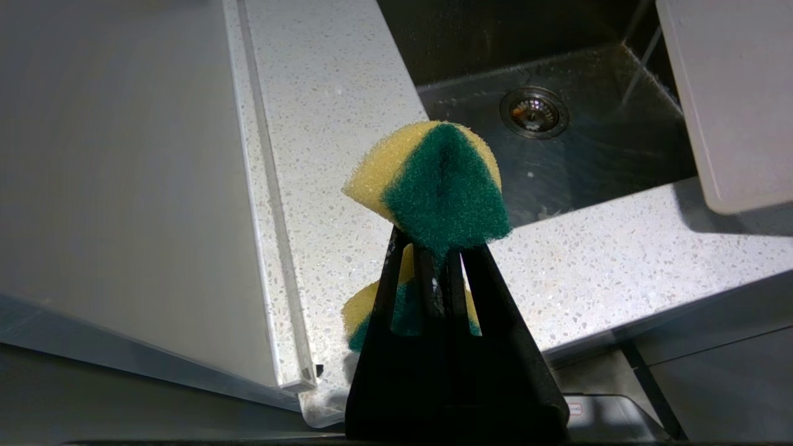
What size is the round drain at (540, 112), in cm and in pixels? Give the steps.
Real size ~ 11.6 cm
Opposite edges: (500, 112), (567, 112)
Apparent size = 567 - 500 = 67 px
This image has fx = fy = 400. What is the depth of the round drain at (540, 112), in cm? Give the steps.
Distance from the camera = focal length * real size / apparent size = 400 * 11.6 / 67 = 69.3 cm
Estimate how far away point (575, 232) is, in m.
0.331
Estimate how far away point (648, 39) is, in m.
0.725
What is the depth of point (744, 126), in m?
0.286
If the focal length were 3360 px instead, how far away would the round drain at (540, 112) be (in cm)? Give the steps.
Distance from the camera = focal length * real size / apparent size = 3360 * 11.6 / 67 = 581.7 cm
